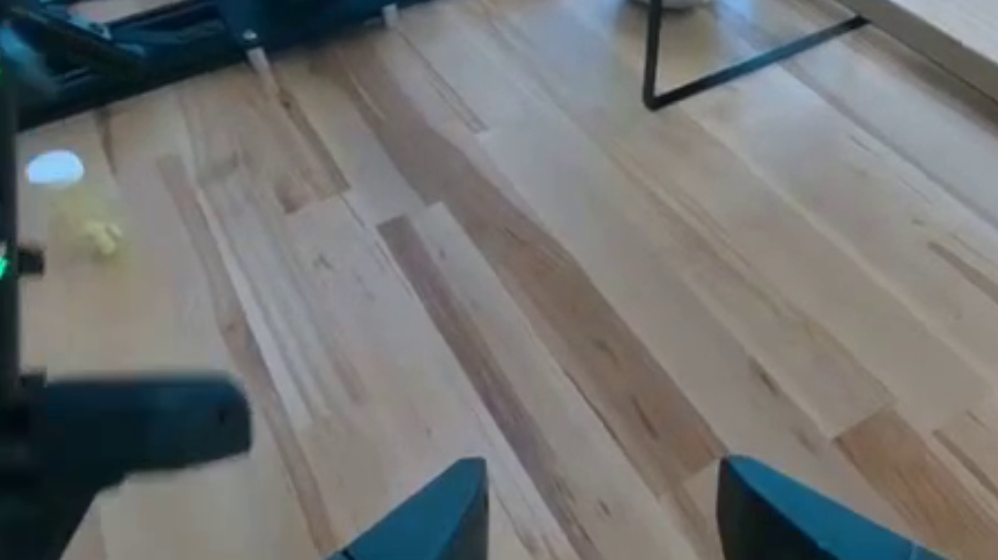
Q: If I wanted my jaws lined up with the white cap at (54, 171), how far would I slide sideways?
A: 27.3 centimeters to the left
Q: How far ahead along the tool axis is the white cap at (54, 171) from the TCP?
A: around 29.8 centimeters
